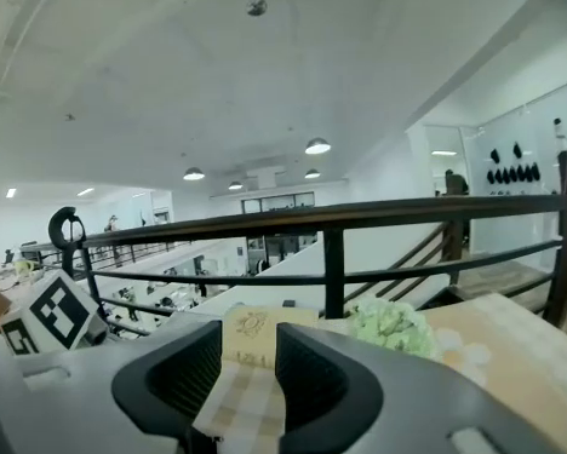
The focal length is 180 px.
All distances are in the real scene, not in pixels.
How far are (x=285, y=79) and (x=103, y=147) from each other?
4.281m

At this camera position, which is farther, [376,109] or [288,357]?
[376,109]

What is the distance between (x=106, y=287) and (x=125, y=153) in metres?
3.296

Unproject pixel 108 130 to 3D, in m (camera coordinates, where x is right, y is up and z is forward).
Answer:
(-3.657, 2.177, 2.594)

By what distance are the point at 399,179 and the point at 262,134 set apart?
3.297 m

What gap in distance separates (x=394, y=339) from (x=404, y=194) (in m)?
3.668

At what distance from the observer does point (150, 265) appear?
3464mm

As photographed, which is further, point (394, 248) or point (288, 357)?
point (394, 248)

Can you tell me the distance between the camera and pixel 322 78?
2791 millimetres

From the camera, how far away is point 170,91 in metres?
2.389

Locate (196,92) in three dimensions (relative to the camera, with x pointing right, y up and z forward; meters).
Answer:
(-1.456, 2.443, 2.621)

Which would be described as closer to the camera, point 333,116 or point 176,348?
point 176,348

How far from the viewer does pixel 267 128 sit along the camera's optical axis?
4177 millimetres

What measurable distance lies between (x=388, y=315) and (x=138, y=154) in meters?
5.568

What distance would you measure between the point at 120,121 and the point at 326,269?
4569mm

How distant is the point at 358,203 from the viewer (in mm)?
536

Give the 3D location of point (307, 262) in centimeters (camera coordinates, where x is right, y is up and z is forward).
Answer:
(26.3, -38.3, 200.0)

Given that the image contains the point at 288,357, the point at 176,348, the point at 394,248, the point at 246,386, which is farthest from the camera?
the point at 394,248

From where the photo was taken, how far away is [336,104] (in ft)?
11.646

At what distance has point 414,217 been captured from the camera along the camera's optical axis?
0.508 metres

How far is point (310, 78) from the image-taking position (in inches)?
109.31

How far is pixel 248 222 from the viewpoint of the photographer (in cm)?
56.2

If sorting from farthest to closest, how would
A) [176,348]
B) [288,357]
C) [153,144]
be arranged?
1. [153,144]
2. [288,357]
3. [176,348]
